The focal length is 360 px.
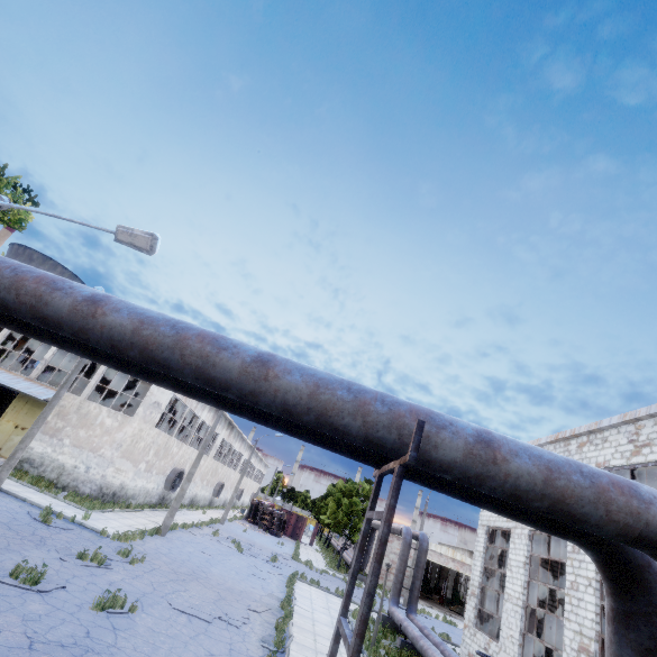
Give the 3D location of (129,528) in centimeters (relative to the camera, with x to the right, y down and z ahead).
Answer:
(-1093, 1107, 1939)

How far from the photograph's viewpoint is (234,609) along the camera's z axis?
1341 cm

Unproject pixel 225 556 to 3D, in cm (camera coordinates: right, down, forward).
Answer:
(-640, 1419, 2182)

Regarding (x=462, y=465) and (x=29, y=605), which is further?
(x=29, y=605)

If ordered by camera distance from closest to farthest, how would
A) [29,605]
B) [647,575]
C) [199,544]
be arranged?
[647,575] < [29,605] < [199,544]

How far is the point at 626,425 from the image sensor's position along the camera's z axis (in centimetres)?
1391

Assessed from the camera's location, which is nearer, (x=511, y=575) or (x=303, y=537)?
(x=511, y=575)

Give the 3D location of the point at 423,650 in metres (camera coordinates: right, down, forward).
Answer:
(3.71, 12.62, 13.72)

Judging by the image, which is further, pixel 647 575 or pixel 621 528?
pixel 647 575

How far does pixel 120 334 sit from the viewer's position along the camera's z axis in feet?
11.6

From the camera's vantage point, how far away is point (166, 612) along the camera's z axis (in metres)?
10.8

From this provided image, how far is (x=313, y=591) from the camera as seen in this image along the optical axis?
72.0ft

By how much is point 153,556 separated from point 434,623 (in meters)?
23.3

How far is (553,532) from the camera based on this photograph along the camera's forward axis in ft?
13.1

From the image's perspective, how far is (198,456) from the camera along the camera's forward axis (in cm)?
2258

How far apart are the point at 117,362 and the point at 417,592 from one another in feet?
74.1

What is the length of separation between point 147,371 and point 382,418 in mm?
2977

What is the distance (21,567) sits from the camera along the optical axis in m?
9.35

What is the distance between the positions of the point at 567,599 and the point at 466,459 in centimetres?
1606

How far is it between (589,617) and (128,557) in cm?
1754

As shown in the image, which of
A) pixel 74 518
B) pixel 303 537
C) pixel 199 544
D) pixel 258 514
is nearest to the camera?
pixel 74 518

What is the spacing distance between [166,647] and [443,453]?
10325mm

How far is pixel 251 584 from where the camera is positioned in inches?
700
